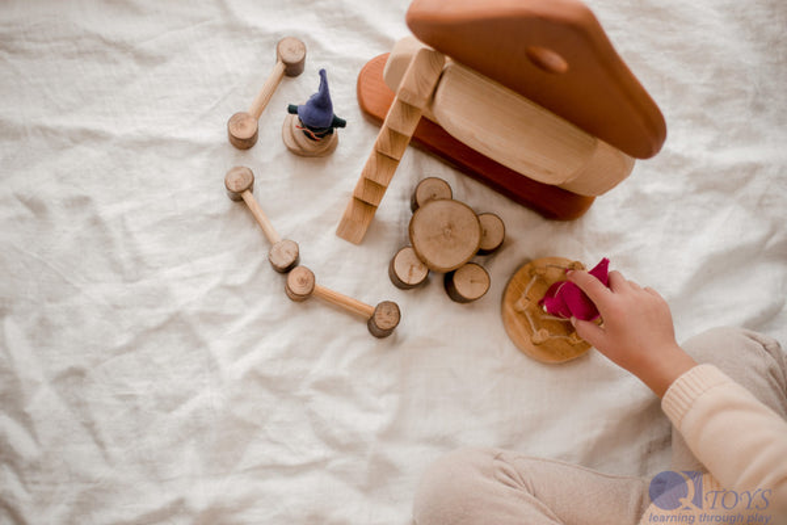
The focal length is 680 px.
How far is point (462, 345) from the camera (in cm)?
59.9
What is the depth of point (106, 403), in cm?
55.9
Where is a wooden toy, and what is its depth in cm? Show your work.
Location: (391, 142)
Endpoints: (346, 239), (433, 53)
Apparent size = sqrt((433 - 346)^2 + (239 - 53)^2) = 205 px
Actual size: about 15.9 cm
Depth = focal length * actual size / apparent size = 680 * 15.9 / 205 = 52.7 cm
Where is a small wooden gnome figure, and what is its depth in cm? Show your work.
Location: (312, 124)
Endpoints: (302, 155), (324, 70)
Apparent size = sqrt((324 - 302)^2 + (155 - 70)^2) = 88 px
Actual size: about 7.5 cm
Depth = focal length * actual size / apparent size = 680 * 7.5 / 88 = 58.0 cm
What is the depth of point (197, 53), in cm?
62.6
